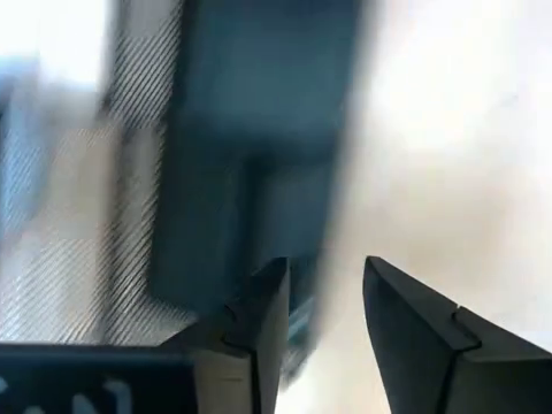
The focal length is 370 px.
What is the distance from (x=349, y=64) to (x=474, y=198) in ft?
0.29

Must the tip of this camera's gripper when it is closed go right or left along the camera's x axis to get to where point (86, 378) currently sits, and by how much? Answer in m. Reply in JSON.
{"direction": "left", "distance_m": 0.031}

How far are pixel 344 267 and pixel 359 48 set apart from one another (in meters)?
0.11

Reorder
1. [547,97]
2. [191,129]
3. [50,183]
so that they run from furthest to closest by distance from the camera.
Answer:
[50,183] → [191,129] → [547,97]

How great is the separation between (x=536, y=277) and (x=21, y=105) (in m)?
0.30

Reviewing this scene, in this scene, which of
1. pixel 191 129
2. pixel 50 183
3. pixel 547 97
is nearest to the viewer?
pixel 547 97

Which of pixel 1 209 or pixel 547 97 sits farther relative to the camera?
pixel 1 209

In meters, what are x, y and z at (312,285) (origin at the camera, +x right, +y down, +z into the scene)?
(0.018, 0.040, 0.189)

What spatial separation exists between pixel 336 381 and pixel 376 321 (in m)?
0.11

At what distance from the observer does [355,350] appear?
0.18 m

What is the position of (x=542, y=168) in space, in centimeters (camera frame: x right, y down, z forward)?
(11.7, -1.7, 16.0)

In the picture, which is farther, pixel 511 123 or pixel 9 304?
pixel 9 304

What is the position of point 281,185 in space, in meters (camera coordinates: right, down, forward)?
(0.003, -0.011, 0.193)

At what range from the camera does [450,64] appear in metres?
0.17

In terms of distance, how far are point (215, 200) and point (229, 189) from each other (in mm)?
10

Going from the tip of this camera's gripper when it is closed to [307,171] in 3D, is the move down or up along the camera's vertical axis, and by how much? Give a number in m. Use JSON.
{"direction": "up", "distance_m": 0.038}

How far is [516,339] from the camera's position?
0.06 meters

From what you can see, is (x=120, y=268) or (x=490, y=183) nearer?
(x=490, y=183)

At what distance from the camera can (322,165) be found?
18.7cm

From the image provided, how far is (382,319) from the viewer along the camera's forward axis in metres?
0.09

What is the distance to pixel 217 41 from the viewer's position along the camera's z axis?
201mm

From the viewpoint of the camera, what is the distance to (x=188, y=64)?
0.21 m

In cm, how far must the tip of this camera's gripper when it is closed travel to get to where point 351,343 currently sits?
9.3

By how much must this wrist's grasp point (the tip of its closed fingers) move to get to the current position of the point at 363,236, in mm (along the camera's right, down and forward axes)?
(31, -6, 73)

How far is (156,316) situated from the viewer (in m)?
0.21

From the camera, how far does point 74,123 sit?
0.23 m

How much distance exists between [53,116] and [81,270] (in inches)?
3.81
